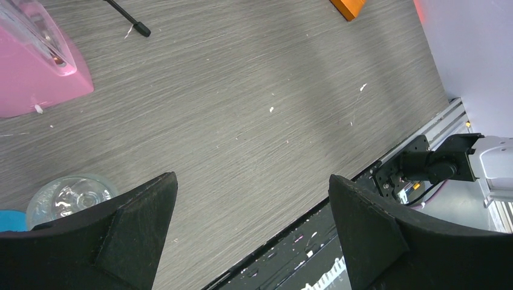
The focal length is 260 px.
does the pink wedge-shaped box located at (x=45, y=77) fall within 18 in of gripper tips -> yes
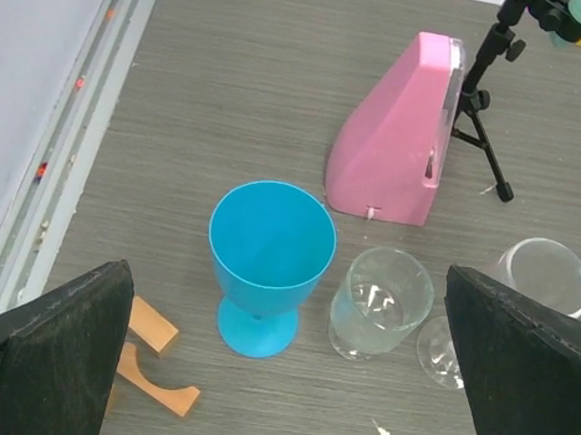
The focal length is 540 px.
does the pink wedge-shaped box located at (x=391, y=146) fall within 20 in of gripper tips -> yes
